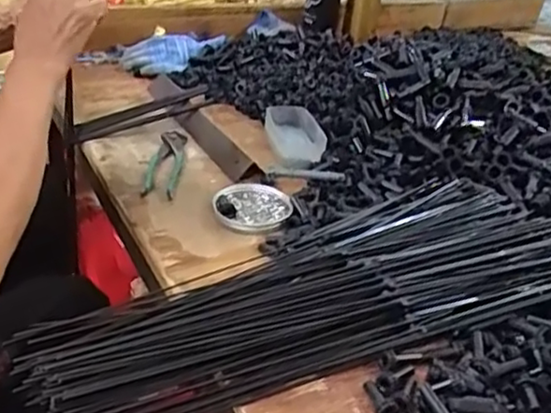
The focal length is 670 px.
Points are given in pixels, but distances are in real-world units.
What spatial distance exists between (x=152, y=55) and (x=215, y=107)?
19.7 cm

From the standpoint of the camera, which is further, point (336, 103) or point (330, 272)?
point (336, 103)

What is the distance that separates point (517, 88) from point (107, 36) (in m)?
0.657

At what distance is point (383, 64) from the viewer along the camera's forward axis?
1.028 meters

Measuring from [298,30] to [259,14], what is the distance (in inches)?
4.08

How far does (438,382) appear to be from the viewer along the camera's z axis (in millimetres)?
550

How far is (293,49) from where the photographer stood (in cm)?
108.5

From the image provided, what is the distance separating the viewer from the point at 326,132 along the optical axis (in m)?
0.900

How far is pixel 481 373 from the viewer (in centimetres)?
56.4

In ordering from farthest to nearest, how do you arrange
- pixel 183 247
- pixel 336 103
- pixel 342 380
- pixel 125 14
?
pixel 125 14 > pixel 336 103 > pixel 183 247 > pixel 342 380

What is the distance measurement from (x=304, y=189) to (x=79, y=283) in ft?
1.006

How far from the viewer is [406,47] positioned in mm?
1070

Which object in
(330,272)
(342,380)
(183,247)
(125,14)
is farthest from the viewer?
(125,14)

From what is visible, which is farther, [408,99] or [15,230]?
[408,99]

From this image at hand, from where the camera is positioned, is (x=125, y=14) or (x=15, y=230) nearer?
(x=15, y=230)

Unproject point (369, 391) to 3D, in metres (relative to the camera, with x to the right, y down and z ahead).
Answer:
(0.076, 0.151, 0.549)

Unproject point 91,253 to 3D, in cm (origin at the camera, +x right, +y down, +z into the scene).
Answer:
(-30.9, 7.9, 111.6)

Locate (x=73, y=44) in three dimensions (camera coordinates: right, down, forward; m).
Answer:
(-0.208, -0.167, 0.684)

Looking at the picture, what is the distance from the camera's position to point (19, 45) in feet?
2.221

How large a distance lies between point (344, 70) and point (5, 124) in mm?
557

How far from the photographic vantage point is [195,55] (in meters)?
1.121

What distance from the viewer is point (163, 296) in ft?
2.039

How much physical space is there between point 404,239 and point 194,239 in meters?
0.219
